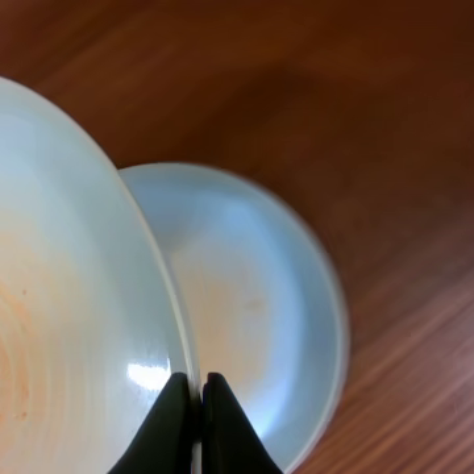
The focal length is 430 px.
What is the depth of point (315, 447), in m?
0.24
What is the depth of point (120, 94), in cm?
27.0
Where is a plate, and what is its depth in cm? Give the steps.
Location: (245, 256)
Edges: (205, 168), (315, 442)
Size in pixels = √((315 − 205)² + (442 − 168)²) = 295 px
Actual size ≈ 16.7 cm
Distance from the camera = focal length × actual size / size in pixels = 430 × 16.7 / 295 = 24.3 cm
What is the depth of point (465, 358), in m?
0.23
